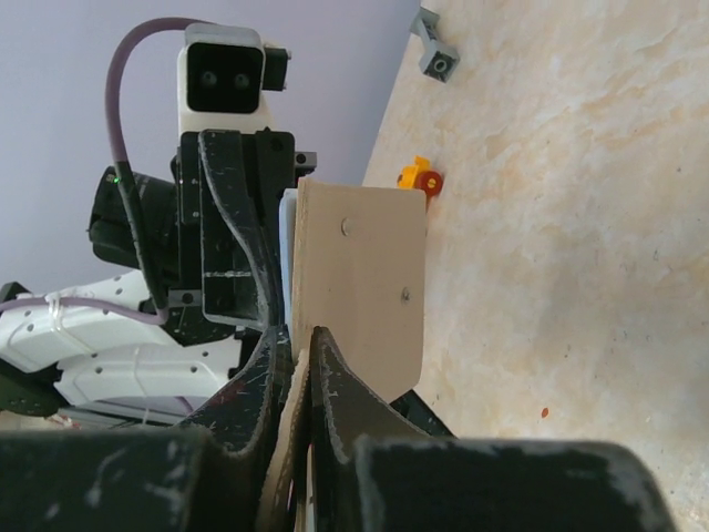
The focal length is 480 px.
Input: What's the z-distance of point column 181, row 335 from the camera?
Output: It's roughly 388 mm from the lens.
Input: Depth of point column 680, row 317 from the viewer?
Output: Looks like 258 mm.
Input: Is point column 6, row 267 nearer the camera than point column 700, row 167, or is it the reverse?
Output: point column 700, row 167
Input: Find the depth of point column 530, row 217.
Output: Roughly 383 mm from the viewpoint.
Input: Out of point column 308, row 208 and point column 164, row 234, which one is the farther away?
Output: Point column 164, row 234, it's more distant.
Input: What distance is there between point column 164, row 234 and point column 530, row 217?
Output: Looks like 272 mm.
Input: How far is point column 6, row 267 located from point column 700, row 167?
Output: Just about 815 mm.
